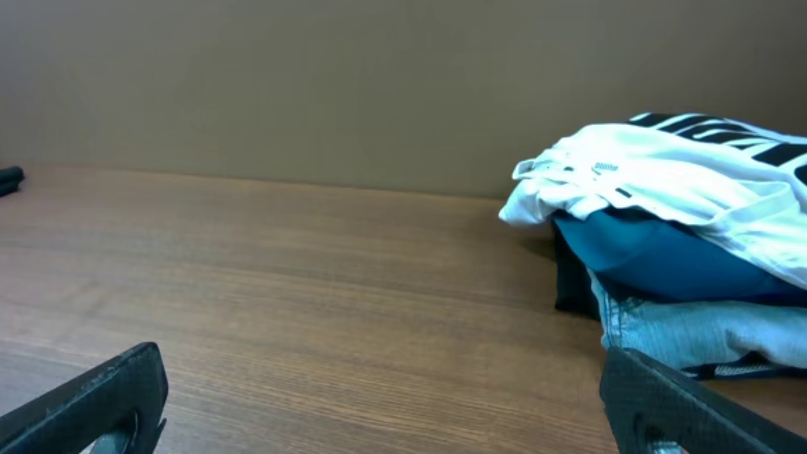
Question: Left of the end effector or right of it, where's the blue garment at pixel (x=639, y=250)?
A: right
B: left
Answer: A

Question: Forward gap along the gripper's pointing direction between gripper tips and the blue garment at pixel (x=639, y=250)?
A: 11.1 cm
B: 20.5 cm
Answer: B

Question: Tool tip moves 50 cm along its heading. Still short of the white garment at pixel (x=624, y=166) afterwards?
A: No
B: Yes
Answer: A

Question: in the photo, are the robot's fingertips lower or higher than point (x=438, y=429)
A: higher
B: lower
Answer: A

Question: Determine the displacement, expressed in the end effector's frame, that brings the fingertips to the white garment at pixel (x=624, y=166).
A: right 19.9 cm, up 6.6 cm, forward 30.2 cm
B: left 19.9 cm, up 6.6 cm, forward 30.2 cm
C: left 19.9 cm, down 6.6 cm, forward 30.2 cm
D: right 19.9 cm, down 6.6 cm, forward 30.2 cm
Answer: D

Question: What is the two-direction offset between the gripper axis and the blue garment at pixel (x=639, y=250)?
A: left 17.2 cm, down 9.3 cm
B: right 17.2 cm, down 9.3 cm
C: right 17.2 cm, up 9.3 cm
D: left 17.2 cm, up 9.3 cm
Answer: B

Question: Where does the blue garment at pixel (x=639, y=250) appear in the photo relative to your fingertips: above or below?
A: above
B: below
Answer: A

